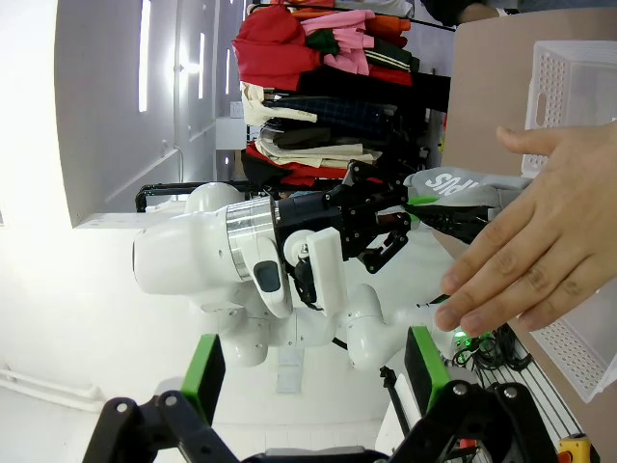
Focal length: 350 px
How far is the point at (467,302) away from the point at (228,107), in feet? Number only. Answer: 21.8
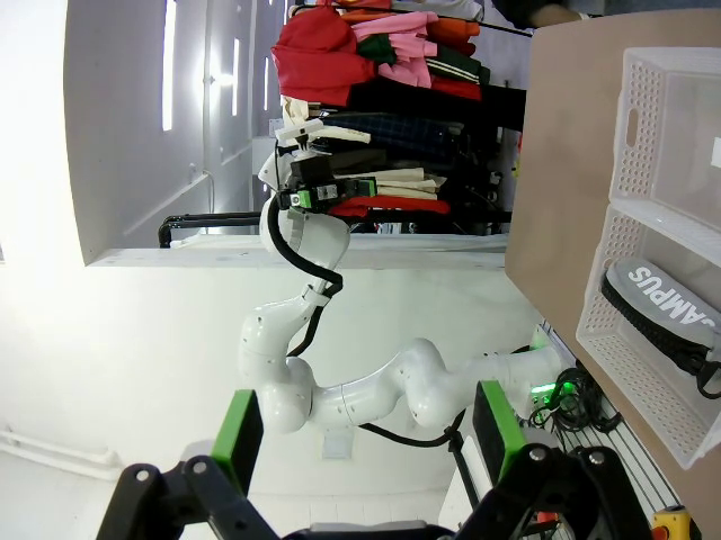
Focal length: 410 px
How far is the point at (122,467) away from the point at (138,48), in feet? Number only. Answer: 10.1
